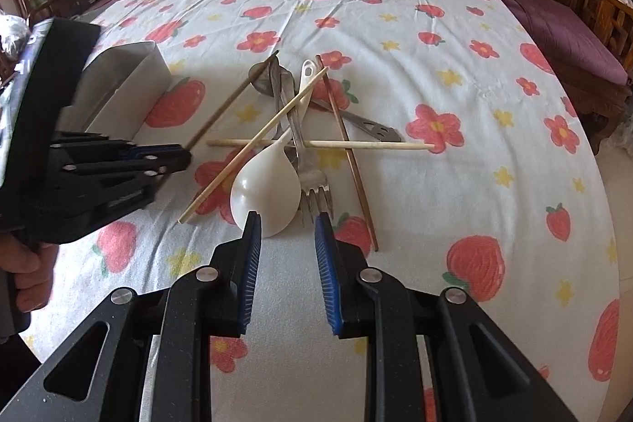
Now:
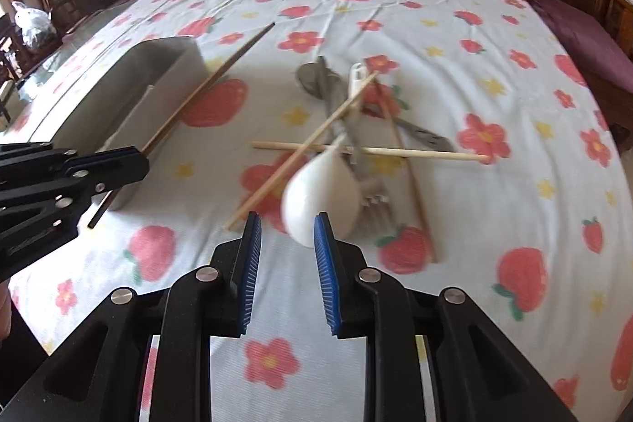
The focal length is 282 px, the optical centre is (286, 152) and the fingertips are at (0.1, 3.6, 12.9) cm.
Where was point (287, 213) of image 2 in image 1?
[233, 205]
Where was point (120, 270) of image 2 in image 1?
[90, 264]
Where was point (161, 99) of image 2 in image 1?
[124, 103]
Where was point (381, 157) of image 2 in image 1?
[326, 149]
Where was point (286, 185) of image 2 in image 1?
[234, 179]
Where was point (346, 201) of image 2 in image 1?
[288, 193]
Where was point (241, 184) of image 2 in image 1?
[195, 180]
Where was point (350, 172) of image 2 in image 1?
[293, 165]
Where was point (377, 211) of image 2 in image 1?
[318, 202]
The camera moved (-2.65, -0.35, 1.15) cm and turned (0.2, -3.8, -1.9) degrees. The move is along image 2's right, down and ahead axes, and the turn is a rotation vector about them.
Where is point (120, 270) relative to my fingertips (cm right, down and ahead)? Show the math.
Match in image 1: (90, 264)
Lens distortion: too large to triangulate
Estimated depth ≈ 18.6 cm
Right of the camera ≈ -13.5 cm
Down from the camera ≈ 9.6 cm
From the fingertips = (right, down, depth) - fingertips = (-13.5, 9.6, 18.6) - (0.1, 3.6, 12.9) = (-13.6, 6.0, 5.7) cm
Between the fingers? no
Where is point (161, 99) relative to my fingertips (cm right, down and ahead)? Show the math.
Match in image 1: (124, 103)
Lens distortion: too large to triangulate
Estimated depth ≈ 25.1 cm
Right of the camera ≈ -12.1 cm
Down from the camera ≈ -5.1 cm
From the fingertips = (right, down, depth) - fingertips = (-12.1, -5.1, 25.1) - (0.1, 3.6, 12.9) = (-12.2, -8.7, 12.2) cm
Between the fingers? no
